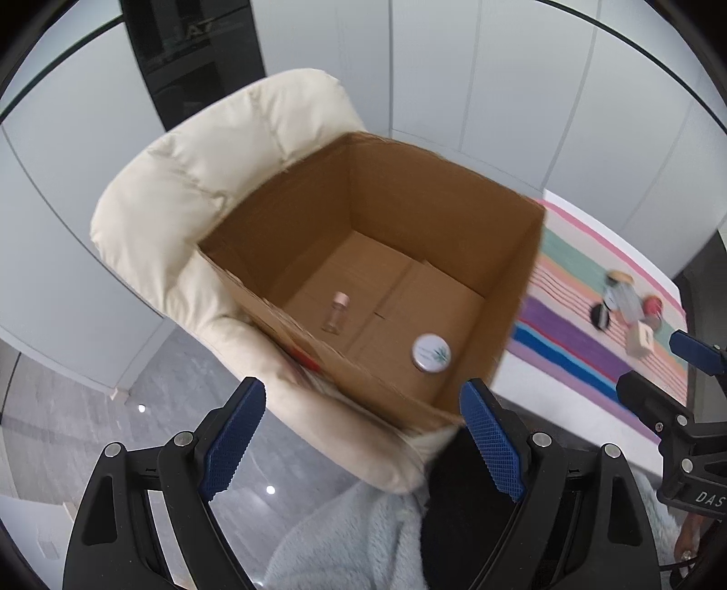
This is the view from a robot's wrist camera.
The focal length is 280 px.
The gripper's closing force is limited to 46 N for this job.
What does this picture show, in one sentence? A gripper's view of an open cardboard box on a cream padded seat, beside a striped surface holding several small items.
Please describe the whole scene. An open cardboard box rests on a cream padded seat, with a small bottle and a round white-topped item inside it. To the right, a few small objects sit on a striped surface, and pale panels stand behind. Black gripper fingers with blue pads reach in from the bottom of the view.
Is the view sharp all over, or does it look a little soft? A little soft
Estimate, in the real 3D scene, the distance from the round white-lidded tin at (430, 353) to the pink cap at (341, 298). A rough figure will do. roughly 16 cm
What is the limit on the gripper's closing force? 46 N
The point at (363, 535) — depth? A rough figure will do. roughly 25 cm
